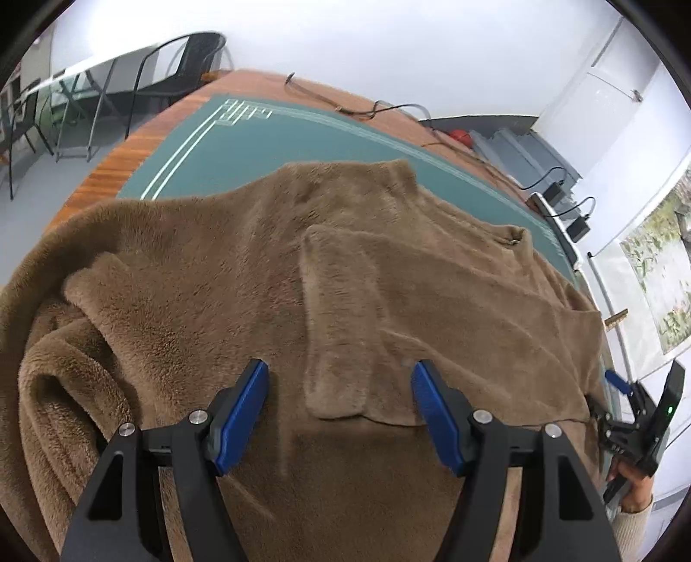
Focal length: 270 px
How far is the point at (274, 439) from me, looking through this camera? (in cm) 10.5
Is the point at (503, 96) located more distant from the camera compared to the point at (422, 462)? yes
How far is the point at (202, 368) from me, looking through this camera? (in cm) 10.8
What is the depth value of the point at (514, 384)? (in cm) 17.1
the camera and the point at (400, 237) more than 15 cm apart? yes
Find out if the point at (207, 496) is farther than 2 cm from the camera yes
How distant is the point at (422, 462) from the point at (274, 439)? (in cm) 8.2
